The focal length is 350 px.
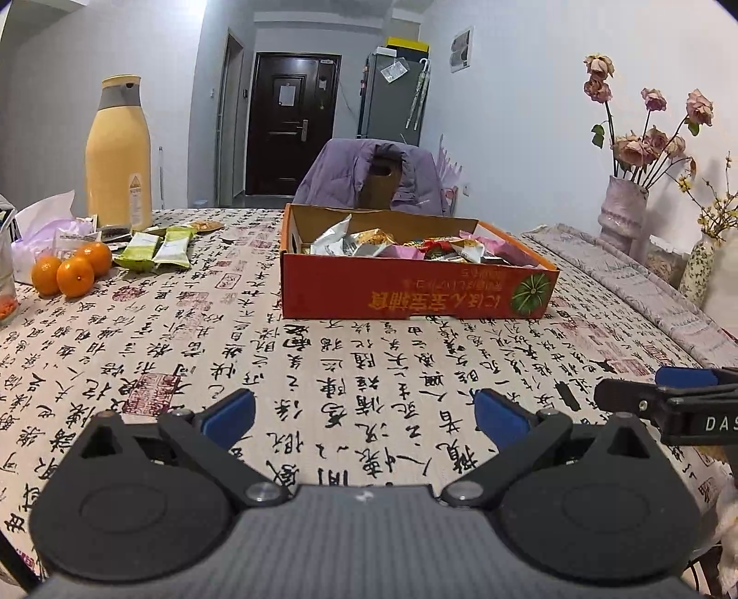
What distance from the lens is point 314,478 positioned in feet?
0.608

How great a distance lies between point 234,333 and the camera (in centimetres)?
30.8

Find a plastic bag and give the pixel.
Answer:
(51,229)

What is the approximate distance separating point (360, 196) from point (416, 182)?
8.98 inches

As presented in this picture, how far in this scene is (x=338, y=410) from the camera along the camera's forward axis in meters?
0.240

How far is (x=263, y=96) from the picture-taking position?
3.944 m

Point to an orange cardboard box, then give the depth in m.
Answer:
[415, 295], 0.354 m

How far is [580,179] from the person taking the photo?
3.368ft

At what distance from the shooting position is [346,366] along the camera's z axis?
287 mm

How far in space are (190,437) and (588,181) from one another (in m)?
1.325

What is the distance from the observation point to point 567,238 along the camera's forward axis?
0.849m

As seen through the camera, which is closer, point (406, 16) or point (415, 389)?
point (415, 389)

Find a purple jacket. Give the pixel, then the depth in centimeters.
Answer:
(338,175), 125.6 centimeters

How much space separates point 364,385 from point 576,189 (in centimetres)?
121.7

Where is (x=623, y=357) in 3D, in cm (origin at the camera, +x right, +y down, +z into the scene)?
(32.8, 6.4, 34.5)

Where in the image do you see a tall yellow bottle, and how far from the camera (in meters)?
(119, 152), 0.446 meters

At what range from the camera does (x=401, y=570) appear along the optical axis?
0.131ft

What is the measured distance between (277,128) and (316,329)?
4.744m

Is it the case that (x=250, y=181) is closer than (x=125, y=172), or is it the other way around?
(x=125, y=172)

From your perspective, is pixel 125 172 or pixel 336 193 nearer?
pixel 125 172

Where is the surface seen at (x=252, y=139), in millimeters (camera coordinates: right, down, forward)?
(-1568, -2327, 4199)
